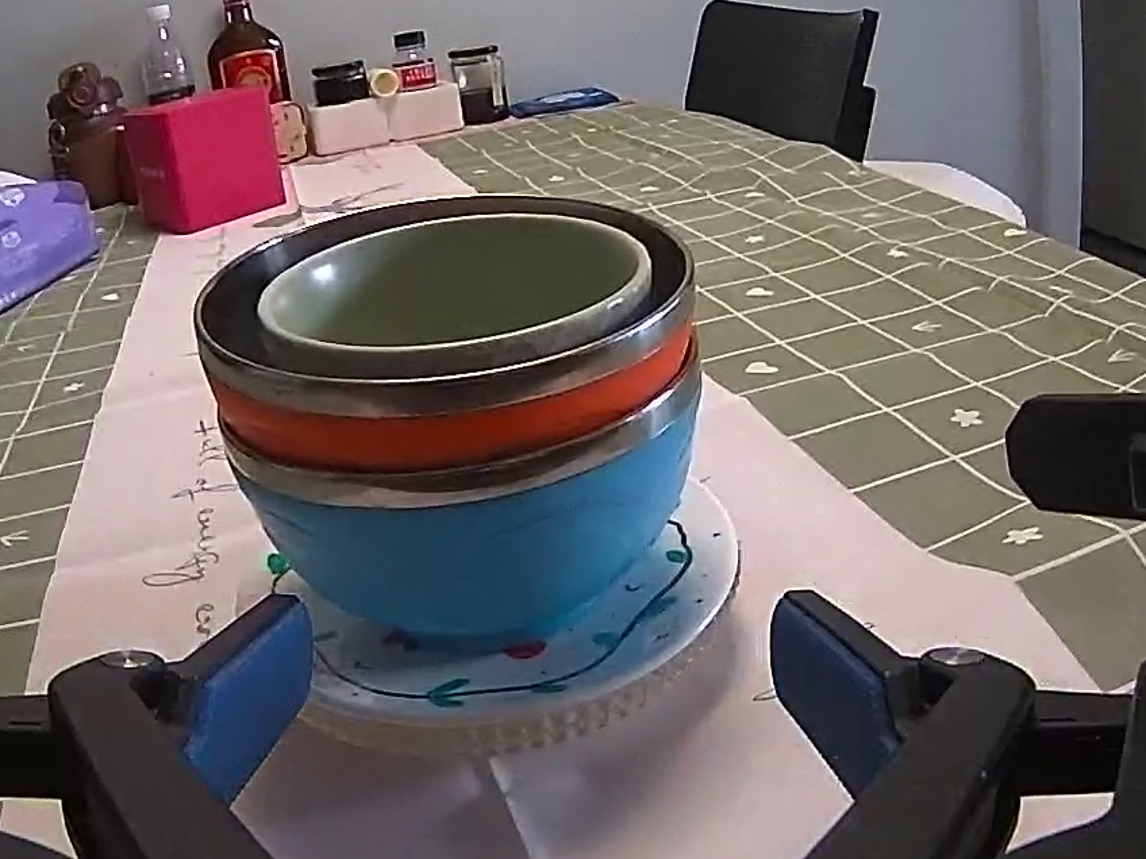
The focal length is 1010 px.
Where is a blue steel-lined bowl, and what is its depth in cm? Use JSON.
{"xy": [485, 557], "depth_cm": 22.2}
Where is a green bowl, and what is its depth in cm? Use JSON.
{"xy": [449, 295], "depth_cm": 28.4}
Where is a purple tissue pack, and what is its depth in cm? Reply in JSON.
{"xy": [12, 241], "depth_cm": 74.6}
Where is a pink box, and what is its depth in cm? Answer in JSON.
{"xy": [200, 154], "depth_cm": 88.5}
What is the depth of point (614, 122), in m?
1.147
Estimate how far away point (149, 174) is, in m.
0.919
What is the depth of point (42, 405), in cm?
53.3
